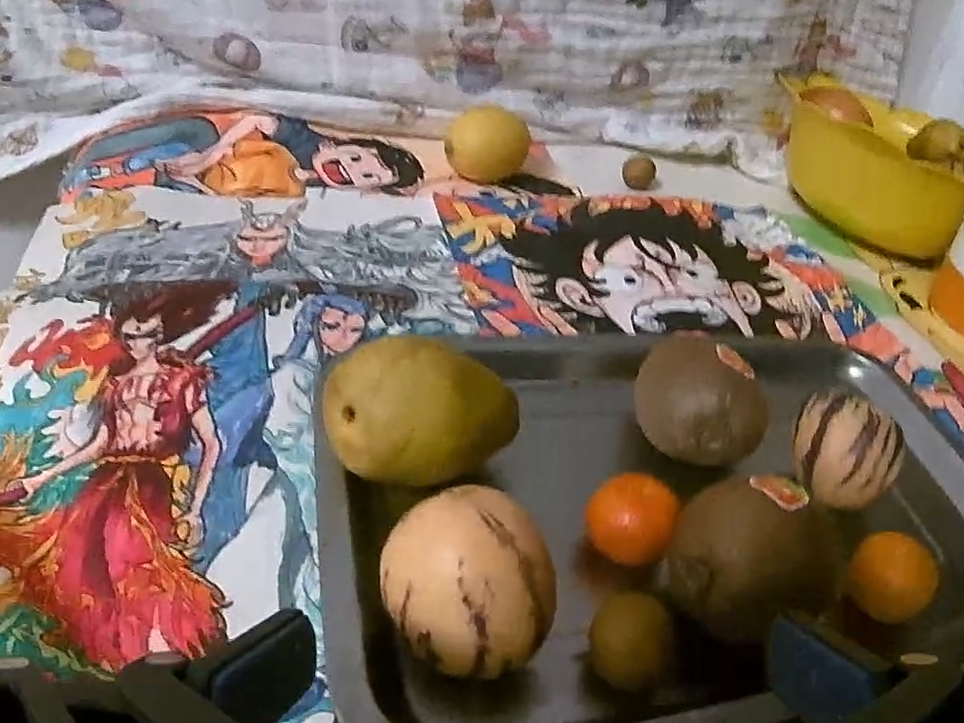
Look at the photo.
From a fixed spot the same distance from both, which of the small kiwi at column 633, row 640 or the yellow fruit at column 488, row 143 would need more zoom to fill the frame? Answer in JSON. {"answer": "the small kiwi"}
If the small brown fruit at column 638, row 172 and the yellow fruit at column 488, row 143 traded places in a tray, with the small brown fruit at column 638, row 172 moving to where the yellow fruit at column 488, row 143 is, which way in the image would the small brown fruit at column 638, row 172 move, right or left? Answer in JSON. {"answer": "left"}
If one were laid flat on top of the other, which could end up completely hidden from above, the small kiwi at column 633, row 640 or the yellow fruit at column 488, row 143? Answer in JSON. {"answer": "the small kiwi"}
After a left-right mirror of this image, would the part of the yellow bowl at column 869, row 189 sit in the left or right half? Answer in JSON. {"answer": "left"}
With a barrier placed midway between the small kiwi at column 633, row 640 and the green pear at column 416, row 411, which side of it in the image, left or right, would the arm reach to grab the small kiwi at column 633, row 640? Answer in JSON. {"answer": "right"}
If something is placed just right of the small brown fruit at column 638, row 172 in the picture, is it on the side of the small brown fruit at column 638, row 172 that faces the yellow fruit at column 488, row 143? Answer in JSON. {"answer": "no"}
